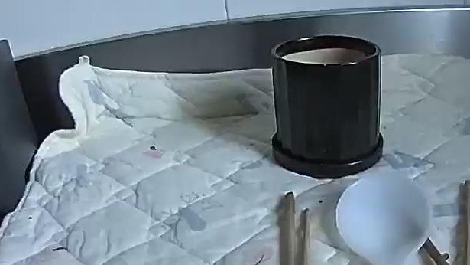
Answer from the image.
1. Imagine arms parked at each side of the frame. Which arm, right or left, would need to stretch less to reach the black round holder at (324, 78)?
right
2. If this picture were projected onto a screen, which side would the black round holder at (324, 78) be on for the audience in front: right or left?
right
